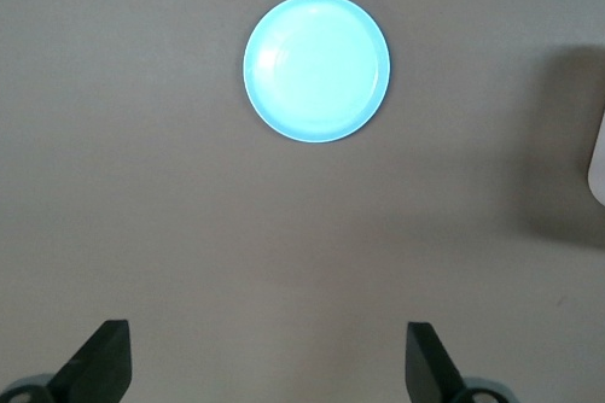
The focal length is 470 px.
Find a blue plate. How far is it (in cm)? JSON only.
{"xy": [315, 64], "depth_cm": 59.7}
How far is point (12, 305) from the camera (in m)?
0.69
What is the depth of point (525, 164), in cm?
60.7
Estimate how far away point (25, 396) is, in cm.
10.4
